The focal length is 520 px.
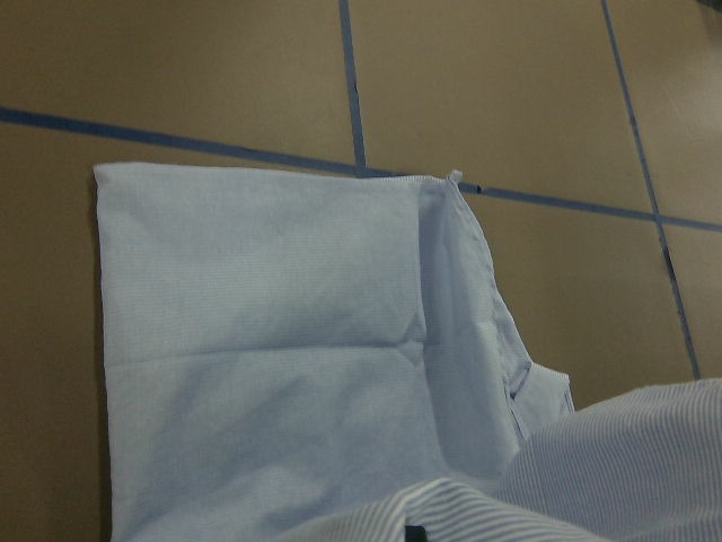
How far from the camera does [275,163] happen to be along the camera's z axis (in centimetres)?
41.1

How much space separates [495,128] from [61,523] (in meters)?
0.487

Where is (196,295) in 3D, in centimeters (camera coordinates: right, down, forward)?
(-11.0, 1.4, 34.9)

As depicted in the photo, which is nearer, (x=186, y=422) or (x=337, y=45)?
(x=186, y=422)

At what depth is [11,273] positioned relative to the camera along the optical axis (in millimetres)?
309

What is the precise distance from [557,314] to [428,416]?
0.181m

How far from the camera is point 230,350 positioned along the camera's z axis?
350 millimetres

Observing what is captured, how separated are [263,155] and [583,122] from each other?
40.1 centimetres

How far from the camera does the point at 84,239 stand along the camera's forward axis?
0.332 meters

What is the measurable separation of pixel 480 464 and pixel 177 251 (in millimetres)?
278

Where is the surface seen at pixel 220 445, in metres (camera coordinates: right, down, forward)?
(-0.089, 0.109, 0.333)

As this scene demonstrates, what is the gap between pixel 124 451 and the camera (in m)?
0.307

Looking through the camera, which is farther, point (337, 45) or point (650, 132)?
point (650, 132)

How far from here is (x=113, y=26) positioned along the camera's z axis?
1.262 ft

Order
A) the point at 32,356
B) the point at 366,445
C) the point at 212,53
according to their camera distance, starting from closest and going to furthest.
the point at 32,356 < the point at 366,445 < the point at 212,53

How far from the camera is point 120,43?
38.3cm

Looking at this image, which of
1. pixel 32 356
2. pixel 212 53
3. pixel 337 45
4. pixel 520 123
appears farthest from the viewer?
pixel 520 123

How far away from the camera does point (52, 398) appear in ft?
0.984

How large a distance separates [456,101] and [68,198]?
1.186 feet

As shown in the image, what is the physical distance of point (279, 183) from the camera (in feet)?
1.296

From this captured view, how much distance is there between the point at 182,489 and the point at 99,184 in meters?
0.201

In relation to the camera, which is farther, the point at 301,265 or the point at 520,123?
the point at 520,123

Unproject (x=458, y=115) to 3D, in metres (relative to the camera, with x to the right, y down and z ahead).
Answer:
(0.096, -0.156, 0.519)
